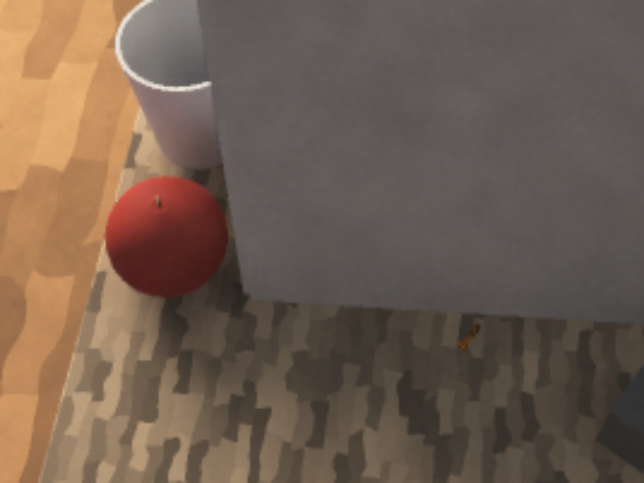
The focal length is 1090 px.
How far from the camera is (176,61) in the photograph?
723 millimetres

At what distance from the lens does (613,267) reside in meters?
0.613

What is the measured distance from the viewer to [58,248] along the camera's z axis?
146.7cm

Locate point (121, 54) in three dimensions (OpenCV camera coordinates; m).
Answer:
(-0.121, -0.114, 0.656)

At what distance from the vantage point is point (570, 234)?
586 millimetres

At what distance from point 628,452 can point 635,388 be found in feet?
0.132

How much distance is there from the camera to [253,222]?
1.974 ft

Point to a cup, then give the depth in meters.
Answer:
(171,61), 0.721 meters

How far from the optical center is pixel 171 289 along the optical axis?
2.129 feet

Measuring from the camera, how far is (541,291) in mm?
644

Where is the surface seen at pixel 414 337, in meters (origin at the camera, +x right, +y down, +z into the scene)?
(0.057, 0.058, 0.667)

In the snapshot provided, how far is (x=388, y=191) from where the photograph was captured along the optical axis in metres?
0.564

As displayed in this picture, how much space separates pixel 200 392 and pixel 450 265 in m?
0.165
